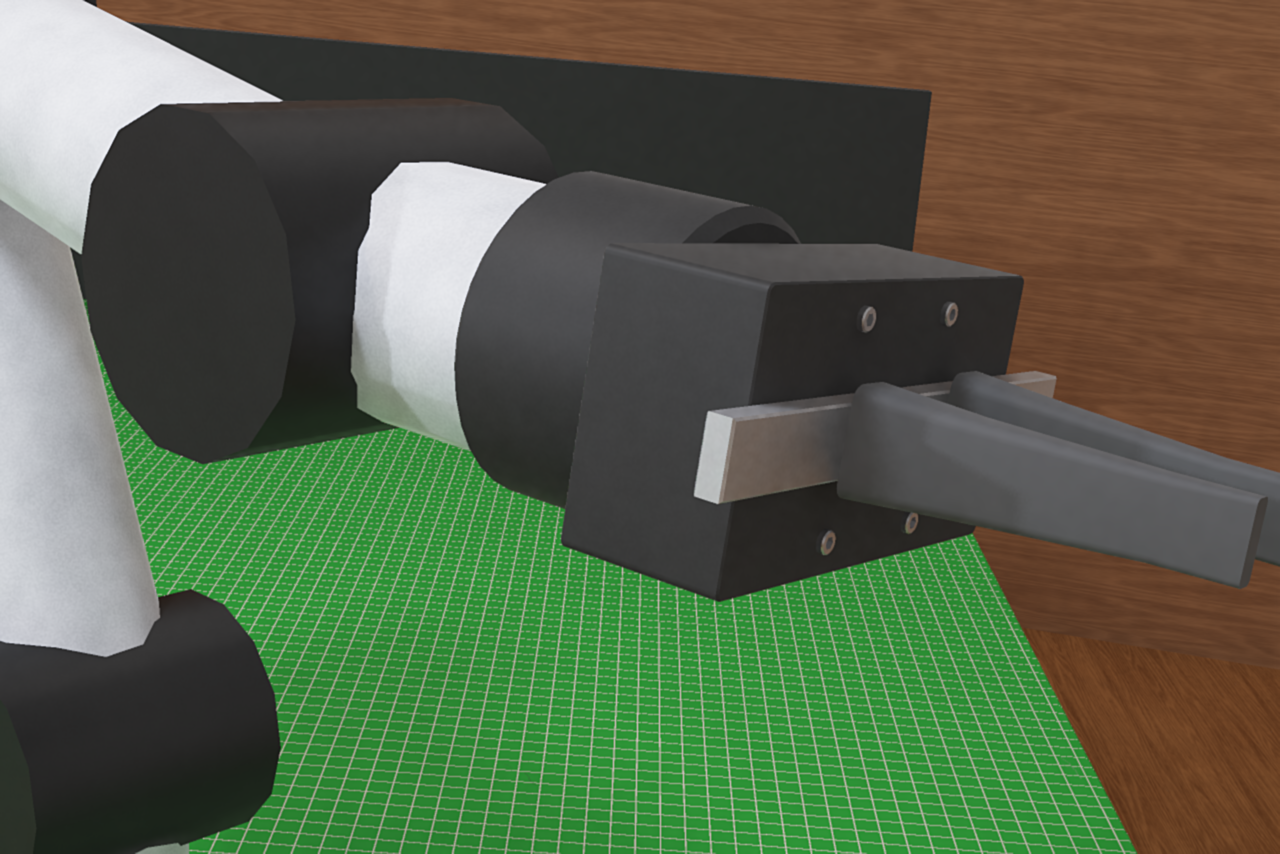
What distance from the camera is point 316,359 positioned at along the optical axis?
1.362ft

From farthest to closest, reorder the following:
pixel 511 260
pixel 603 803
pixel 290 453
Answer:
pixel 290 453 → pixel 603 803 → pixel 511 260

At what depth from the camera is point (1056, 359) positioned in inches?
119.16

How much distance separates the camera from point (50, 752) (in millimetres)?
556

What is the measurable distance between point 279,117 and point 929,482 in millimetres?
175

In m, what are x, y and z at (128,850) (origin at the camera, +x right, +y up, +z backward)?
(-0.158, -0.131, -0.588)

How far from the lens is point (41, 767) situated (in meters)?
0.553

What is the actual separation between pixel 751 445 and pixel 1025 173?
273.7 centimetres

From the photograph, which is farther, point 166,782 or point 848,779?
point 848,779

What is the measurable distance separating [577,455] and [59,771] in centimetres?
27.2

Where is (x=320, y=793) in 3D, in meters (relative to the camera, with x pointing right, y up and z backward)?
(-0.146, -0.167, -0.870)

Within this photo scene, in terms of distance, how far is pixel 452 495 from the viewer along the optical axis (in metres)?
1.318

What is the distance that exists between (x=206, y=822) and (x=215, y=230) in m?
0.258

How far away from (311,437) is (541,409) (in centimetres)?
8.0

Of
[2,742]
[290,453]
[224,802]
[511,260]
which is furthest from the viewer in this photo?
[290,453]

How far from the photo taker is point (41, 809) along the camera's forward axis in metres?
0.553

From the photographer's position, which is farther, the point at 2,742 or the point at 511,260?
the point at 2,742

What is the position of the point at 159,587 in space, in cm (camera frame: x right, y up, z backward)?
(-27.8, -9.3, -110.3)

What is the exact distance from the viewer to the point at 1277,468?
2982 millimetres

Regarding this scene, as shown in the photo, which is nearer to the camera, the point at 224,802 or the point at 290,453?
the point at 224,802

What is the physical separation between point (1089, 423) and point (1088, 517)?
0.037m

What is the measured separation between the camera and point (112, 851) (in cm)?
58.1

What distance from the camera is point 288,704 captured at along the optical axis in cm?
96.1
